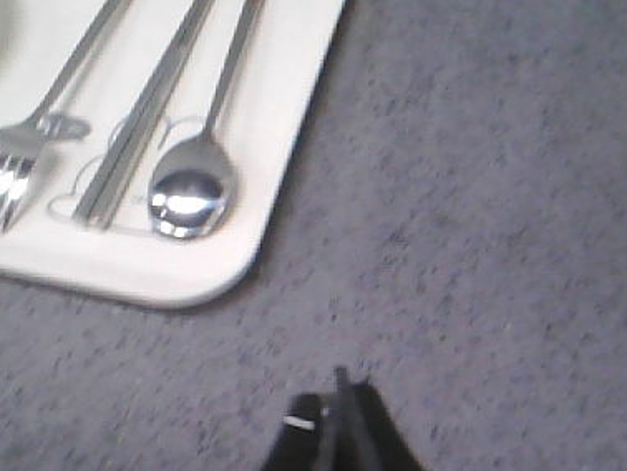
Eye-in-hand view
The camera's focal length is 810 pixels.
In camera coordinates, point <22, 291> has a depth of 33.5 centimetres.
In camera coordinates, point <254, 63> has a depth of 42.1 centimetres.
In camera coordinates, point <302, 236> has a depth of 35.4 centimetres.
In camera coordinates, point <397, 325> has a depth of 32.7 centimetres.
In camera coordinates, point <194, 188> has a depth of 36.4 centimetres.
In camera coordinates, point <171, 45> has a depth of 42.3 centimetres.
